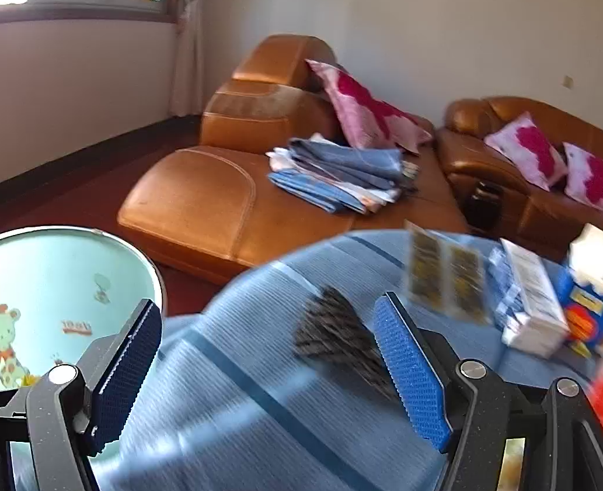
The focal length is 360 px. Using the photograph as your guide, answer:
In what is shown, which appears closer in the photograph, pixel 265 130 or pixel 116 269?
pixel 116 269

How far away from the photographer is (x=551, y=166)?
1689mm

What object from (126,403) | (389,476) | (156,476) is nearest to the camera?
(126,403)

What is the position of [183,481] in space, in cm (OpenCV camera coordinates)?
(-4.8, 10.6, 12.7)

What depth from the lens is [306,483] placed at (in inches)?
5.83

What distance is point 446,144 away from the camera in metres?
1.854

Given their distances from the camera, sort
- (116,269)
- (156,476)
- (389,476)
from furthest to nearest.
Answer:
(116,269)
(389,476)
(156,476)

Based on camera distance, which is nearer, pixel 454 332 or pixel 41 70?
pixel 454 332

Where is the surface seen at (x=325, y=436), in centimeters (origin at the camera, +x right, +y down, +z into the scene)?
(1.5, 10.3, 17.3)

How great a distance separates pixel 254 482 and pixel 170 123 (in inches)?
101.89

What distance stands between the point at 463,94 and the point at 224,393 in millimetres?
2563

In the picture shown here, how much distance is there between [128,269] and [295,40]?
4.842 ft

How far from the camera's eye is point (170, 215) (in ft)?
2.805

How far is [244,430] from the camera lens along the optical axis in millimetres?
163

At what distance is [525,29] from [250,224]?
2.439 m

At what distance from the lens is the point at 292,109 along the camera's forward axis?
3.811ft

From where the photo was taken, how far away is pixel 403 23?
202.8 centimetres

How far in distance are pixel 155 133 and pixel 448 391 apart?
8.278ft

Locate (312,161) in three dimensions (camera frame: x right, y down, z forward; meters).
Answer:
(0.030, -0.225, 0.954)

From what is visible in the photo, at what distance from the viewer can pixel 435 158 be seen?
174.5cm

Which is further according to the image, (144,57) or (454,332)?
(144,57)

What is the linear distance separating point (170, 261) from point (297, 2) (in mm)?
2117

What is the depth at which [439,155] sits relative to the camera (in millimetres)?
1808
